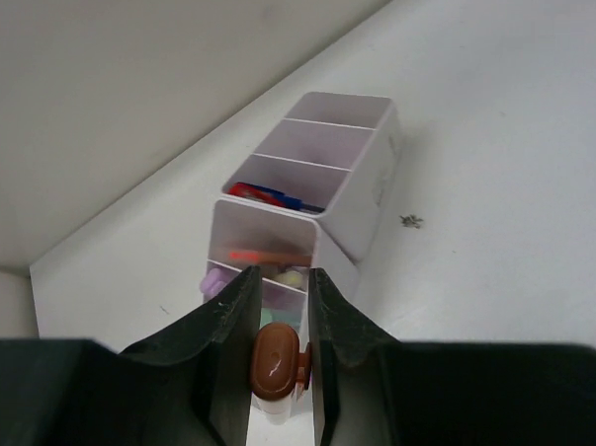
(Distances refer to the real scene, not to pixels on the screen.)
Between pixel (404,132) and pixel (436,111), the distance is 38 millimeters.
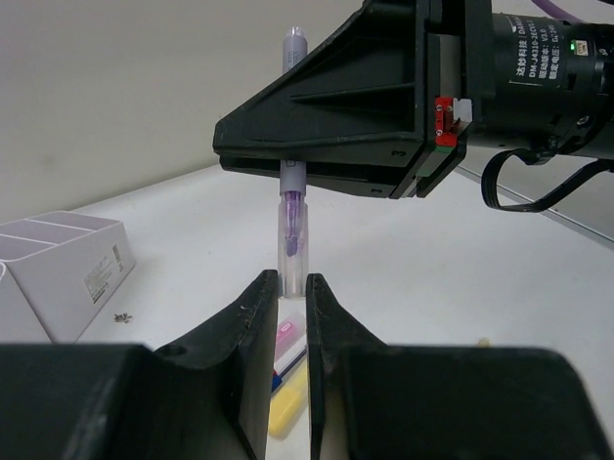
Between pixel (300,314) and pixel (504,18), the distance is 360 millimeters.
